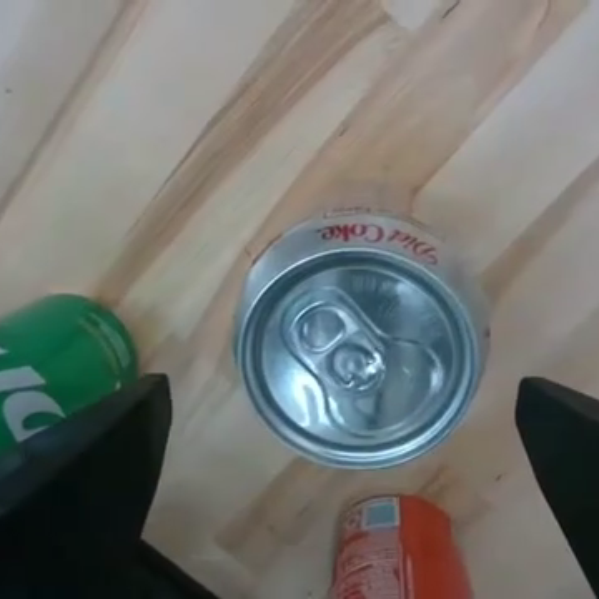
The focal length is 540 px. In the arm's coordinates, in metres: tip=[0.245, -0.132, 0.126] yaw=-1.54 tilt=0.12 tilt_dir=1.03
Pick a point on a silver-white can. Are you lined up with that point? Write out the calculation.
Silver-white can: at (363, 333)
Going straight down, the gripper lands at: (346, 372)
Error right in the image ~ 0.004 m
Error up in the image ~ 0.009 m
Image right, in the arm's axes = (cos(yaw), sin(yaw)) = (cos(-1.54), sin(-1.54)) = (0.031, -1.000)
Image up, in the arm's axes = (-sin(yaw), cos(yaw)) = (1.000, 0.031)
Move = error right * image right + error up * image up = 0.004 * (0.031, -1.000) + 0.009 * (1.000, 0.031) = (0.009, -0.004) m
New position = tip + move = (0.245, -0.132) + (0.009, -0.004) = (0.254, -0.136) m
Length of the move = sqrt(0.009**2 + (-0.004)**2) = 0.010 m
Lined up (within 0.02 m)? 0.010 < 0.02, so yes
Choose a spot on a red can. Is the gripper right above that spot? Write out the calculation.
Red can: at (396, 549)
Going straight down, the gripper lands at: (346, 372)
Error right in the image ~ 0.023 m
Error up in the image ~ -0.119 m
Image right, in the arm's axes = (cos(yaw), sin(yaw)) = (cos(-1.54), sin(-1.54)) = (0.031, -1.000)
Image up, in the arm's axes = (-sin(yaw), cos(yaw)) = (1.000, 0.031)
Move = error right * image right + error up * image up = 0.023 * (0.031, -1.000) + (-0.119) * (1.000, 0.031) = (-0.118, -0.027) m
New position = tip + move = (0.245, -0.132) + (-0.118, -0.027) = (0.127, -0.159) m
Length of the move = sqrt((-0.118)**2 + (-0.027)**2) = 0.121 m
Lined up (within 0.02 m)? 0.121 >= 0.02, so no
